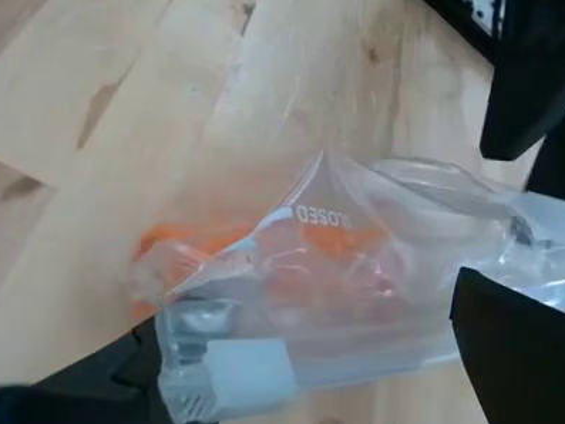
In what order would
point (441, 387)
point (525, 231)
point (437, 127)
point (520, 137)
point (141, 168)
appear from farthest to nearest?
point (437, 127)
point (441, 387)
point (141, 168)
point (525, 231)
point (520, 137)

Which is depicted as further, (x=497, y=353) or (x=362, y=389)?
(x=362, y=389)

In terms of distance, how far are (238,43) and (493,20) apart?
362 mm

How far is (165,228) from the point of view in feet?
0.65

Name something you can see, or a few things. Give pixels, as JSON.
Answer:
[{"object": "bag", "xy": [372, 273]}]

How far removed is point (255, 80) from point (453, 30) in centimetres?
32.1

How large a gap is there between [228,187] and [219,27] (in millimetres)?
108

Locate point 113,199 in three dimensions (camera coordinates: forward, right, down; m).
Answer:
(0.191, -0.069, -0.005)

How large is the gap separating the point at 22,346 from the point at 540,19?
7.77 inches

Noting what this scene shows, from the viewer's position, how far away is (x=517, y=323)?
0.252 feet

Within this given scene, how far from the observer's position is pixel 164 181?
20.9 cm

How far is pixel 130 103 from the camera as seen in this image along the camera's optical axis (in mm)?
216

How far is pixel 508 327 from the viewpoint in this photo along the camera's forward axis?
80mm

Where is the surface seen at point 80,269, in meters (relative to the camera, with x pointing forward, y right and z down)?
(0.172, -0.074, 0.021)

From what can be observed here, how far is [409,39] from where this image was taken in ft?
1.39

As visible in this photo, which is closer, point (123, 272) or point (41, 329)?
point (41, 329)

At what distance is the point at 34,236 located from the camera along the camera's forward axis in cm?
16.8

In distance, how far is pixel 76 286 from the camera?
0.17m
